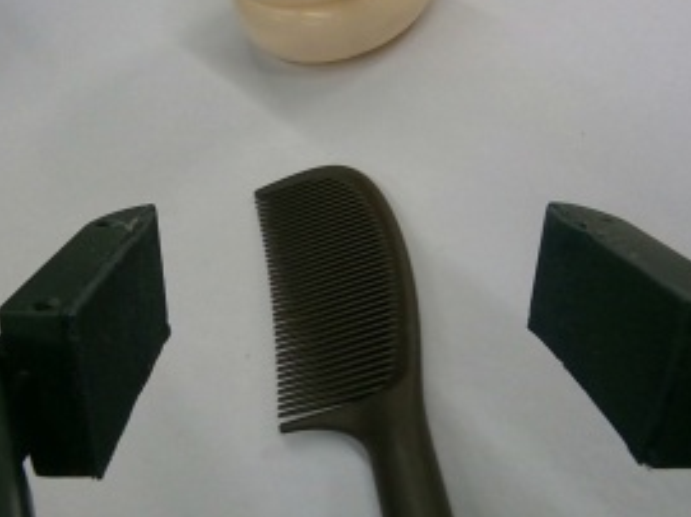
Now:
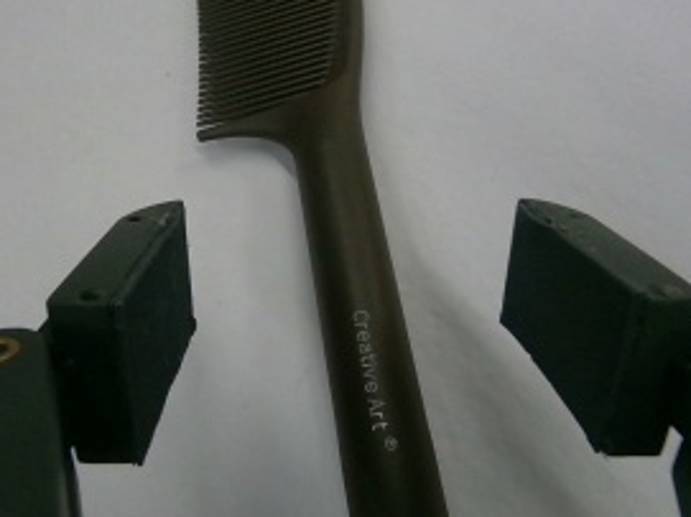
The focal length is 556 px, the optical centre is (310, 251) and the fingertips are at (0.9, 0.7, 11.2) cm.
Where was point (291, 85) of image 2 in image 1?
[359, 387]
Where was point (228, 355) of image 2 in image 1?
out of view
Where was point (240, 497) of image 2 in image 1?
out of view
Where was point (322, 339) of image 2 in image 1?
out of view
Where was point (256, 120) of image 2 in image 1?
[330, 417]
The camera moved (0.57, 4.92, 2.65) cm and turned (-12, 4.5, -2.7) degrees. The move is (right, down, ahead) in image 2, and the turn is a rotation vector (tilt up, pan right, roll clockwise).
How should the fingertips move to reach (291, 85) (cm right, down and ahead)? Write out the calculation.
In image 1: (359, 387)
Lens distortion: small
Without the rotation = (359, 387) rotated by (12, -4.5, 2.7) degrees = (311, 269)
Shift in y = 269 - 85 = 184 px
Pixels from centre = 269 - 251 = 18 px
Depth = (focal length × move down - pixels from centre × move ahead) / shift = (556 × 4.92 - 18 × 2.65) / 184 = (2735.52 - 47.7) / 184 = 2687.82 / 184 = 14.6 cm
Right of the camera = (x - centre x) × depth / focal length = (291 - 310) × 14.6 / 556 = -0.5 cm
Down from the camera = (y - centre y) × depth / focal length = (85 - 251) × 14.6 / 556 = -4.4 cm
Offset = (right, down, depth) - fingertips = (-0.5, -4.4, 14.6) - (0.9, 0.7, 11.2) = (-1.4, -5.1, 3.4) cm
Between the fingers? no
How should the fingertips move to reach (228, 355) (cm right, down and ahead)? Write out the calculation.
In image 1: out of view, so can't triangulate
Depth ≈ 13.5 cm
Right of the camera = (x - centre x) × depth / focal length = (228 - 310) × 13.5 / 556 = -2.0 cm
Down from the camera = (y - centre y) × depth / focal length = (355 - 251) × 13.5 / 556 = 2.5 cm
Offset = (right, down, depth) - fingertips = (-2.0, 2.5, 13.5) - (0.9, 0.7, 11.2) = (-2.9, 1.8, 2.3) cm
Between the fingers? no
